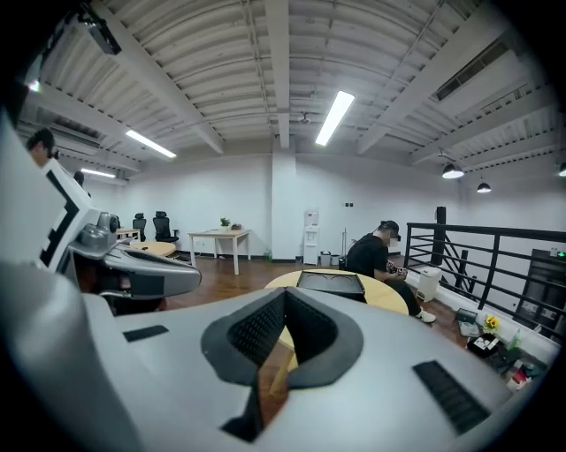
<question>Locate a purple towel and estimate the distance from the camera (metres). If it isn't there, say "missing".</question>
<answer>missing</answer>
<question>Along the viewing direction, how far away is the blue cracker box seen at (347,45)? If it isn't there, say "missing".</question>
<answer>missing</answer>
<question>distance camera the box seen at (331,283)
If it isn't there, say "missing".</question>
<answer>0.44m</answer>
